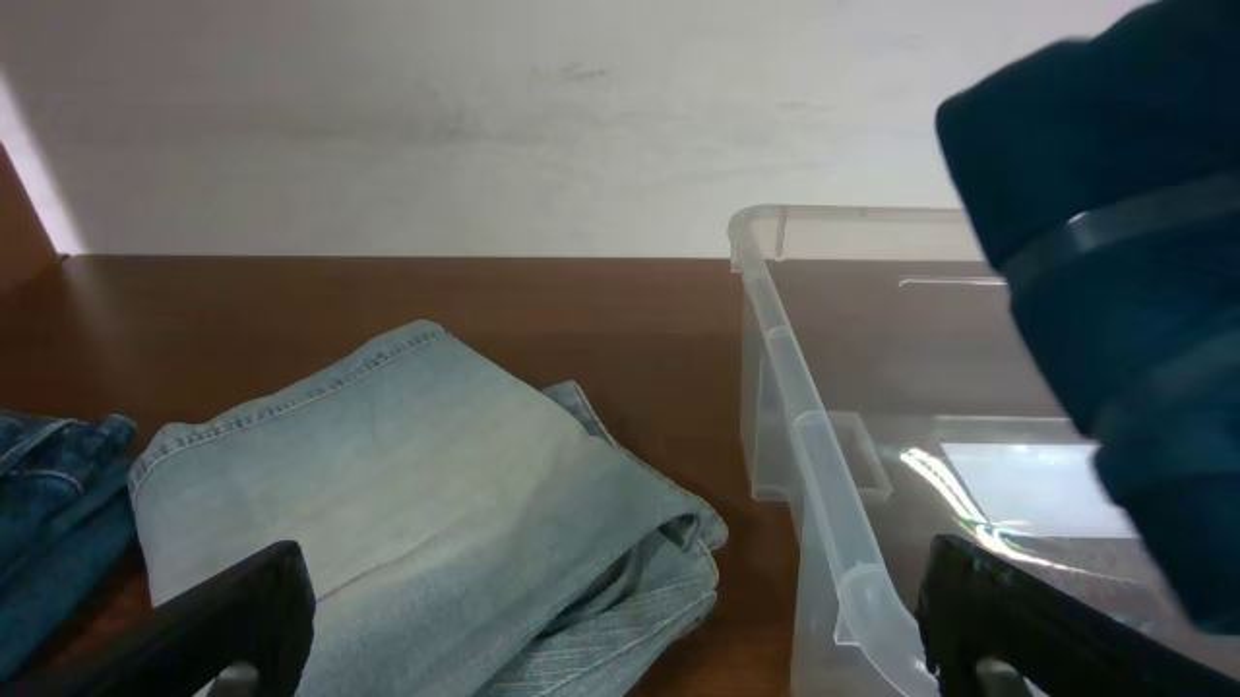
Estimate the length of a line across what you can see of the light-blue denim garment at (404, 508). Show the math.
Physical size ~ 25.7 cm
Edges: (134, 508), (710, 508)
Apparent size = 710 - 134 = 576 px
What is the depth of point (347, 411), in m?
0.33
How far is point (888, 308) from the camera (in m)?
0.36
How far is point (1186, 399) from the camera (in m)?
0.17
